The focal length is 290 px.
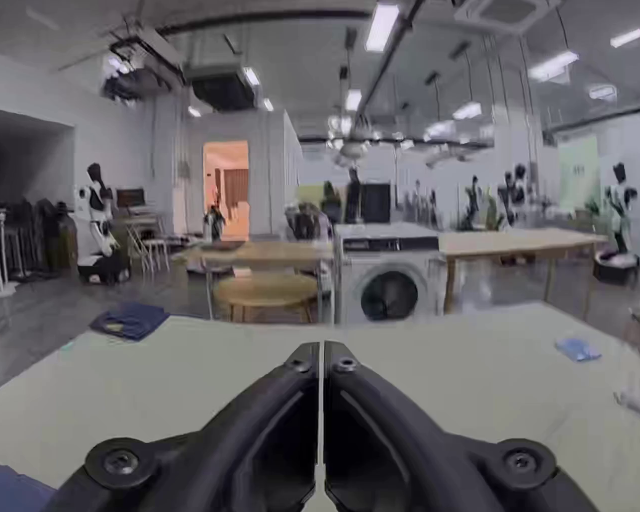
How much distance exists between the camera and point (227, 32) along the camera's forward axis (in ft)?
17.180

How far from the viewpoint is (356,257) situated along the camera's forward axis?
1569 millimetres

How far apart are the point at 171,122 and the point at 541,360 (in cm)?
664.5

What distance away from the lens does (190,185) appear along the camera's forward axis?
6034mm

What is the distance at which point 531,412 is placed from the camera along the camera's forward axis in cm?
50.7

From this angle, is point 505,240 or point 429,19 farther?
point 429,19

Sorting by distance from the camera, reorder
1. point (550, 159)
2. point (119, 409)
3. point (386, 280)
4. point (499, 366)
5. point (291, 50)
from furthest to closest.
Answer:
point (291, 50), point (550, 159), point (386, 280), point (499, 366), point (119, 409)

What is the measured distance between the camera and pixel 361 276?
1.597 m

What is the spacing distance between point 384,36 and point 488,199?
15.039 ft

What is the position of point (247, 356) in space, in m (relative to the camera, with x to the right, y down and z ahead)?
(-0.227, 0.326, 0.867)

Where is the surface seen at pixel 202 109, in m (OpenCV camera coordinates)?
(-2.772, -3.347, 5.714)

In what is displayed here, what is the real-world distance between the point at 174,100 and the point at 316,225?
4.745m

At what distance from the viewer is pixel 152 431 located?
48.9 centimetres

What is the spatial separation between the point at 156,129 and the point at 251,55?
11.684 ft

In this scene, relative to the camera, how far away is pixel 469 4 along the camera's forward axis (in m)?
2.035

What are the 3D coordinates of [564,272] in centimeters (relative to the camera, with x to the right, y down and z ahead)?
(355.1, 37.0, 320.7)

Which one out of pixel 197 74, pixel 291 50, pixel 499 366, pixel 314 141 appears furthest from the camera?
pixel 314 141

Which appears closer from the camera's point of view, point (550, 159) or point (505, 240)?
point (505, 240)

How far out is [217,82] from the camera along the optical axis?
4395mm

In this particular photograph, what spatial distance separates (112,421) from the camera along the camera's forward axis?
47.9 cm

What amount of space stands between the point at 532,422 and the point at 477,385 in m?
0.202

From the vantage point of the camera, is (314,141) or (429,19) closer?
(429,19)

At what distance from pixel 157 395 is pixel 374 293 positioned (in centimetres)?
127.4
